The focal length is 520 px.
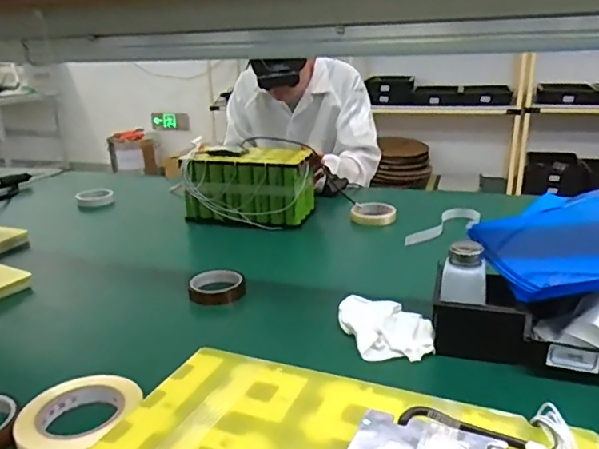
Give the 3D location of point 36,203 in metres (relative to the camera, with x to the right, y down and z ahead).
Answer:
(-0.706, -0.057, 1.402)

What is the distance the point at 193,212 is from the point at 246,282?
1.288ft

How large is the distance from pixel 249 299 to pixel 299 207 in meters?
0.348

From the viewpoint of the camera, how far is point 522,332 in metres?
0.587

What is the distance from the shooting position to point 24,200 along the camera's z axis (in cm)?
141.7

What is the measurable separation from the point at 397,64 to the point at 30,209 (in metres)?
2.077

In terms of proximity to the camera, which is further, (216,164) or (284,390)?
(216,164)

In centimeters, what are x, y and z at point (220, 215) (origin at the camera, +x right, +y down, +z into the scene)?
(-17.6, -2.1, 116.5)

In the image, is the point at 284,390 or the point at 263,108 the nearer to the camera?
the point at 284,390

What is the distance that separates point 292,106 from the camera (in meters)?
1.450

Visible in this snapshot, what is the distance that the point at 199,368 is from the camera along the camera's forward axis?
39.0 centimetres

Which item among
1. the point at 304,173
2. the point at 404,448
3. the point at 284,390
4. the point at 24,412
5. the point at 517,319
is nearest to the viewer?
the point at 404,448

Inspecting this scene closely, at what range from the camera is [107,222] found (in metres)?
1.349

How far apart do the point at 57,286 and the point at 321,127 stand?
815 millimetres

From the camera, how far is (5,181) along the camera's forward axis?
1453 millimetres

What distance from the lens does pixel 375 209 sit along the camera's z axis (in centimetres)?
114.4

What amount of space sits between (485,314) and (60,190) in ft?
3.992

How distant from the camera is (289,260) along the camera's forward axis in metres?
1.133

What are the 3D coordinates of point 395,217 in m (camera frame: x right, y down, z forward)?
(0.208, -0.015, 1.133)

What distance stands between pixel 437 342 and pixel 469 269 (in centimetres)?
9.8

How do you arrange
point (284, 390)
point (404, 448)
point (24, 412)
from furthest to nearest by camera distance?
point (24, 412) > point (284, 390) > point (404, 448)

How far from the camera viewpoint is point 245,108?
1499 mm
